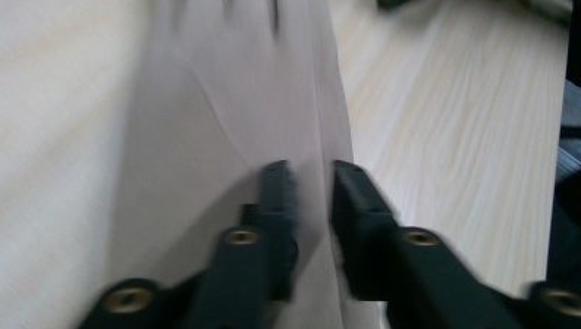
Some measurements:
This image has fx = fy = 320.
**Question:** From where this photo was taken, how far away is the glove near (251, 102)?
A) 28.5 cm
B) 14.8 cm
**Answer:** B)

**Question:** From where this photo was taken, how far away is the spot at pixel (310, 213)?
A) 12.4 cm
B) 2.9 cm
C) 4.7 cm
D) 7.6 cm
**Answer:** A)

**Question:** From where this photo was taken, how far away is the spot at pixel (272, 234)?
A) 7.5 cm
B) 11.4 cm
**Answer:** A)

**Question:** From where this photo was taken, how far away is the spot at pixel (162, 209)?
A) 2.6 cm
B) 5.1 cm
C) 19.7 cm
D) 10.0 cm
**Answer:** D)

